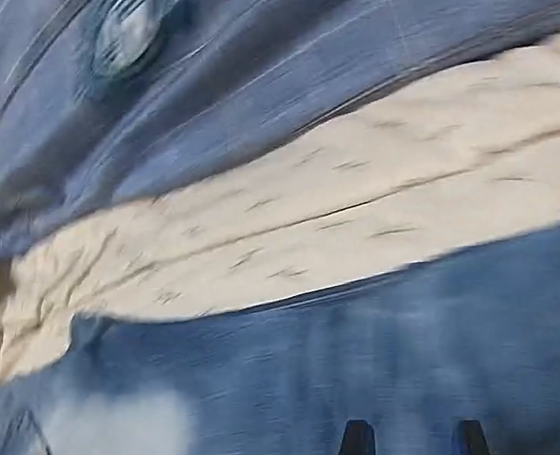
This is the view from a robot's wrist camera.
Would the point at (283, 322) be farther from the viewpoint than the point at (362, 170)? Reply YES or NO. NO.
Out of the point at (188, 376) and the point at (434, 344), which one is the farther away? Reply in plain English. Between the point at (188, 376) and the point at (434, 344), the greater distance from the camera belongs to the point at (188, 376).
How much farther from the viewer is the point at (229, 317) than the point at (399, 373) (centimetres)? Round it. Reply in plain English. The point at (229, 317) is more remote from the camera than the point at (399, 373) by 10 centimeters.
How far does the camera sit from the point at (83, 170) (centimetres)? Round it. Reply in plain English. Looking through the camera, the point at (83, 170) is about 52 centimeters away.
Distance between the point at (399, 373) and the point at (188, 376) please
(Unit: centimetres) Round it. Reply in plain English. A string stretched from the point at (399, 373) to the point at (188, 376) would measure 14 centimeters.
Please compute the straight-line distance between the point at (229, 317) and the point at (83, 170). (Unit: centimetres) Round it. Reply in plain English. Going straight from the point at (229, 317) to the point at (83, 170) covers 31 centimeters.
